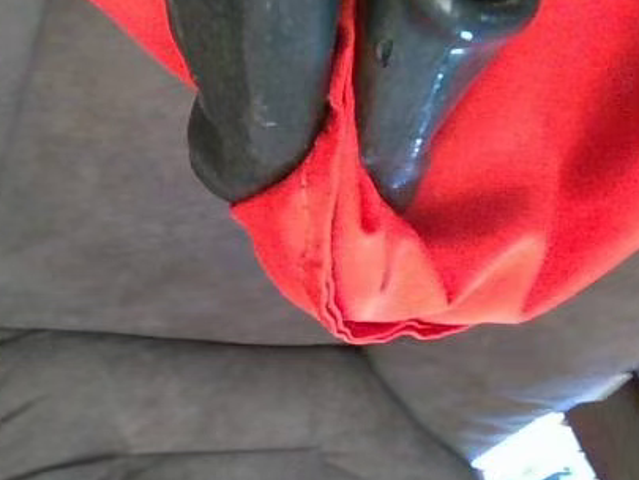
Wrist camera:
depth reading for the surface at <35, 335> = 0.650 m
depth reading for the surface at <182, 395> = 0.683 m
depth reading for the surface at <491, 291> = 0.100 m
